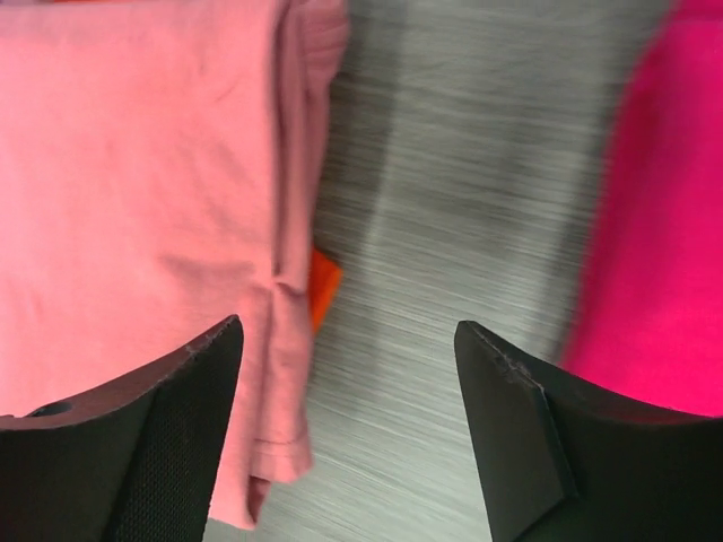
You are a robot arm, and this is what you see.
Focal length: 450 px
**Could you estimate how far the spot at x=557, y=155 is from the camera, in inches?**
It's 6 inches away.

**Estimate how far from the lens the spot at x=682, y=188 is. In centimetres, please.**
Its depth is about 13 centimetres.

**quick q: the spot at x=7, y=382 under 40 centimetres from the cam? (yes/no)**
yes

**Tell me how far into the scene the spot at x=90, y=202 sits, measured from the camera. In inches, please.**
Close to 7 inches.

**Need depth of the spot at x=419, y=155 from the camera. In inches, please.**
I'd say 7 inches.

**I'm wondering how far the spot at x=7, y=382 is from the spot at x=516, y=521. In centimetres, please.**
It's about 26 centimetres.

